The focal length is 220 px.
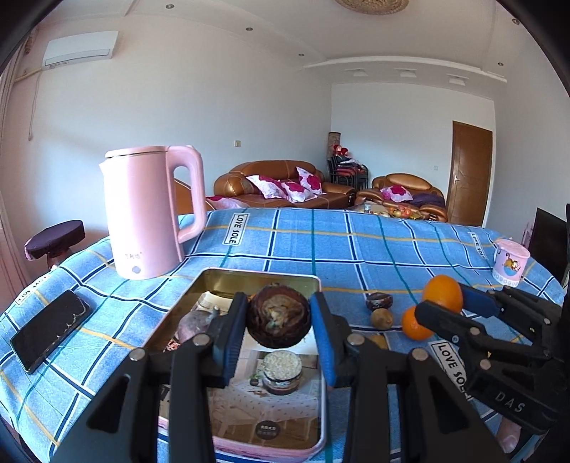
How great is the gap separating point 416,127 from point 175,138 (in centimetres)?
404.0

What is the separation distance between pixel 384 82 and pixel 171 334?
16.310 ft

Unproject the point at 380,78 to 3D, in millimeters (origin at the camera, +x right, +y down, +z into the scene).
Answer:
(2000, -3241, 3018)

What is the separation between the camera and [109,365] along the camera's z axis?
147 millimetres

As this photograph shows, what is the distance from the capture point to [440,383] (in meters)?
0.046

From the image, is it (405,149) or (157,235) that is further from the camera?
(405,149)

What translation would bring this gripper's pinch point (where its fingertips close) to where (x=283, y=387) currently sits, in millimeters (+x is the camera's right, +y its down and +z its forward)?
(4, 81, 17)

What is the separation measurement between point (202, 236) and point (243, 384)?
333 mm

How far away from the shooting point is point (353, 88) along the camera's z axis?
3559 millimetres

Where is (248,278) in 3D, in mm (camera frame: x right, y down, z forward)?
(-38, 44, 272)

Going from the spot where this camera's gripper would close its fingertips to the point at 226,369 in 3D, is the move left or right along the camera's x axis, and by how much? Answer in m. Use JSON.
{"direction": "left", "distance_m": 0.019}

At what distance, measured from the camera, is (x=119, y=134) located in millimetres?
1481

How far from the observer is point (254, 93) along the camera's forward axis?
253.6cm

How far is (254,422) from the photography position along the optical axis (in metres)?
0.129

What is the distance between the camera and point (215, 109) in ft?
7.240

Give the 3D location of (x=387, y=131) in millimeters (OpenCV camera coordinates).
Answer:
(2139, -2201, 3470)

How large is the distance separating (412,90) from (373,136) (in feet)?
4.526

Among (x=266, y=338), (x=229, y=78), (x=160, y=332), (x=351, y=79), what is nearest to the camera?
(x=266, y=338)

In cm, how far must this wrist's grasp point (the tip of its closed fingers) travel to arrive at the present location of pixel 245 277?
14.8

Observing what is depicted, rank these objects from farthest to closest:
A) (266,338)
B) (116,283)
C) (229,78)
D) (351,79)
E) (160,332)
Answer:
1. (351,79)
2. (229,78)
3. (116,283)
4. (160,332)
5. (266,338)

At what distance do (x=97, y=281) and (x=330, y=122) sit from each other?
16.172 ft

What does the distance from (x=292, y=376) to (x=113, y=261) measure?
39.6 cm

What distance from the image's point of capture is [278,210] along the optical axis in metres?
0.491

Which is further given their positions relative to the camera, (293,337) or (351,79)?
(351,79)

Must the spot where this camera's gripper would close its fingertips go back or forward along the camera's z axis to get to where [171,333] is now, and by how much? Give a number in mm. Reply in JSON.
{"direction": "forward", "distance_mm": 56}

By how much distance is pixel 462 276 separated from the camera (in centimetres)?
31.9

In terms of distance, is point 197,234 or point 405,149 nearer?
point 197,234
